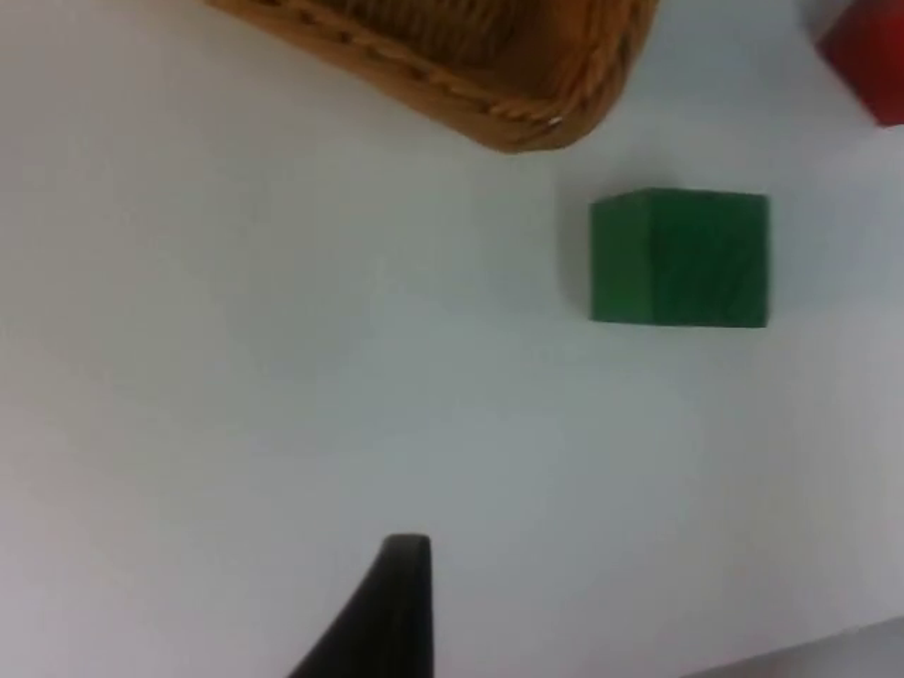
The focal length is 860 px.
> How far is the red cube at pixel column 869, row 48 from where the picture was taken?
About 35.0 cm
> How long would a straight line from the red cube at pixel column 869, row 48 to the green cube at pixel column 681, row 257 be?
About 13.2 cm
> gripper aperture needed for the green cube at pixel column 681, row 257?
About 6.7 cm
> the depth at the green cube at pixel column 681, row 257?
About 30.5 cm
